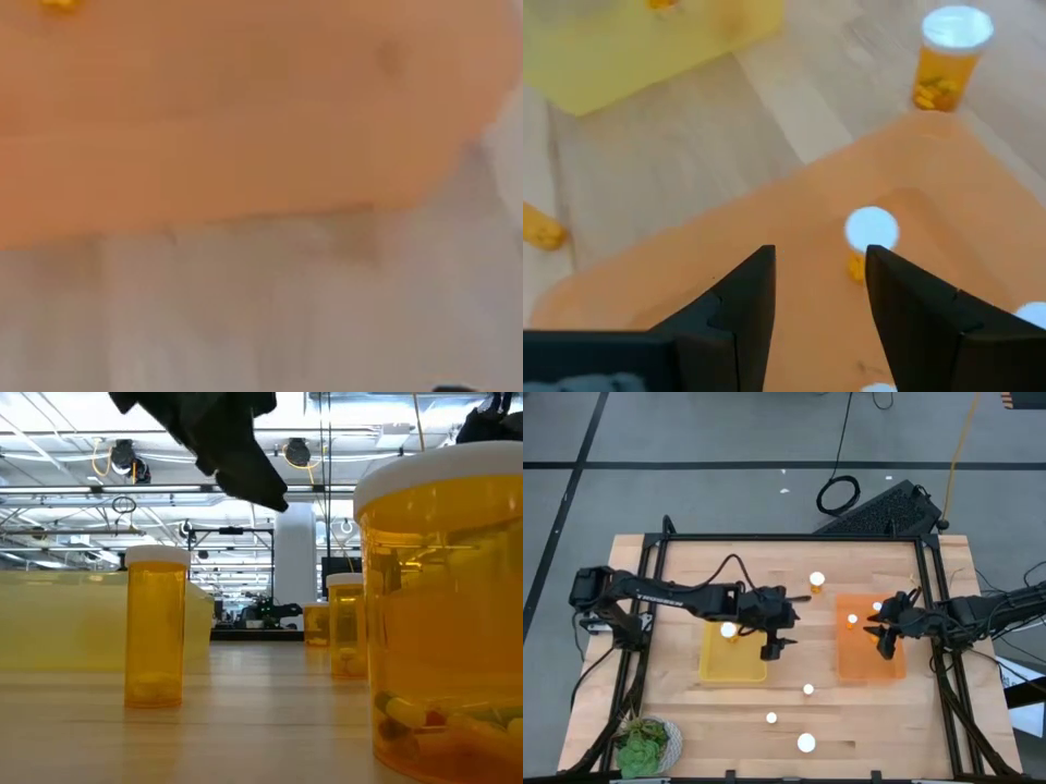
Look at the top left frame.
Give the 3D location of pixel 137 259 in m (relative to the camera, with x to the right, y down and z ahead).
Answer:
(-0.043, 0.022, 0.291)

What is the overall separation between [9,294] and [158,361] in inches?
2.21

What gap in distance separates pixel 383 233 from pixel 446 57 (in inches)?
2.39

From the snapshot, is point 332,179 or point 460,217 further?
point 460,217

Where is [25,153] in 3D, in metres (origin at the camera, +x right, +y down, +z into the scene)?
(-0.067, -0.012, 0.242)

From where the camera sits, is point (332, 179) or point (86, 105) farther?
point (86, 105)

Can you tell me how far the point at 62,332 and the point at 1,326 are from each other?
0.068ft

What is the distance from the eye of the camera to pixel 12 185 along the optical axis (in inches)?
10.06

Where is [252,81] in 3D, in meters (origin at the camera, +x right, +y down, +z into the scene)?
(-0.005, -0.043, 0.335)

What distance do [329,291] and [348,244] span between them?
19 mm

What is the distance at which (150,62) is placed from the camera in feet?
1.106

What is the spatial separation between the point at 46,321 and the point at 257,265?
73 mm

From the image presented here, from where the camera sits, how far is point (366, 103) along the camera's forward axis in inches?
9.97

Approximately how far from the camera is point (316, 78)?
1.106 ft

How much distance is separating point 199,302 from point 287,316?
0.029m

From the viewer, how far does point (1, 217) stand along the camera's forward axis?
272 mm

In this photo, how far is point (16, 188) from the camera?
0.258 meters

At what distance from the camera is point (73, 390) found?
265 mm

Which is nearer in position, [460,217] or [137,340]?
[137,340]

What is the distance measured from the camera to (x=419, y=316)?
0.943ft

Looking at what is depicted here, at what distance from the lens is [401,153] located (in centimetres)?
28.0
